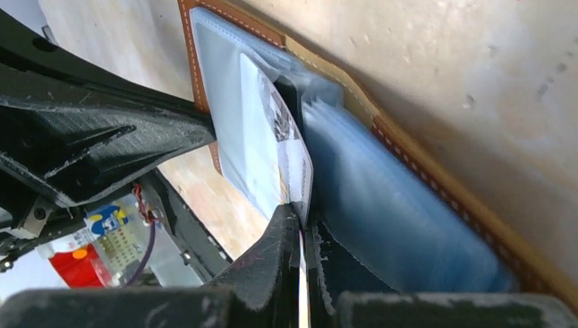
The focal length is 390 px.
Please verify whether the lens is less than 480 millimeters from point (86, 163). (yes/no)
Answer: Yes.
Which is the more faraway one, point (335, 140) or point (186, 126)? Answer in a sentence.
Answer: For point (335, 140) versus point (186, 126), the deeper object is point (186, 126).
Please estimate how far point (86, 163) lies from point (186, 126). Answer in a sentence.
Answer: Point (86, 163) and point (186, 126) are 58 millimeters apart.
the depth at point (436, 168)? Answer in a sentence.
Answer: The camera is separated from point (436, 168) by 90 millimeters.
